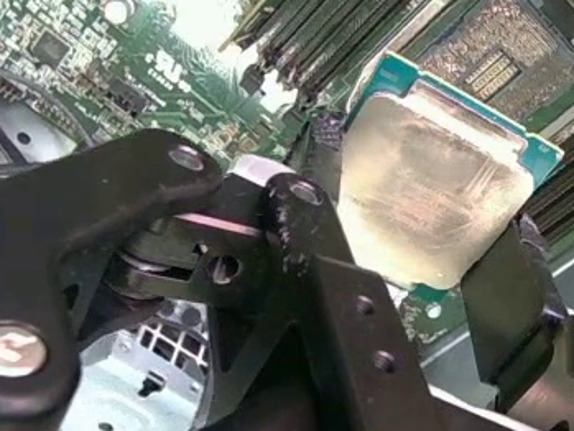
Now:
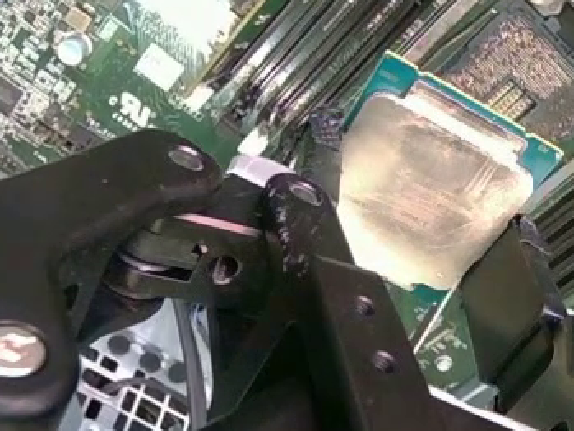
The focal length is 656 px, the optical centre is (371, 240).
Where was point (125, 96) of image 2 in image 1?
[160, 54]
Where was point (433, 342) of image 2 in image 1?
hidden
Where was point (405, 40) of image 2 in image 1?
[409, 11]
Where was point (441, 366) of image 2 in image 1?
[431, 313]
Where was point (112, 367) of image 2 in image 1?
hidden
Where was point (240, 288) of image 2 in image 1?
on the gripper
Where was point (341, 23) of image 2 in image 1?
out of view
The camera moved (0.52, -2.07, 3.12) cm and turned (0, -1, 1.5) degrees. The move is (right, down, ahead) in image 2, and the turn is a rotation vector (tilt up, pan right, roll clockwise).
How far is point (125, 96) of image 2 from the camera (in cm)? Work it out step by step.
Match in image 1: (160, 54)
Lens distortion: small
With the camera's turn undone = (160, 54) rotated by (0, 1, -1.5) degrees = (168, 60)
Shift in x = 168 - 125 = 43 px
Pixels from centre = 168 - 371 = -203 px
Depth = (focal length × move right - pixels from centre × move ahead) / shift = (656 × 0.52 - (-203) × 3.12) / 43 = (341.12 - (-633.36)) / 43 = 974.48 / 43 = 22.7 cm
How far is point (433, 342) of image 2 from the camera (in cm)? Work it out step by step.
Match in image 1: hidden, so can't triangulate
Depth ≈ 28.8 cm
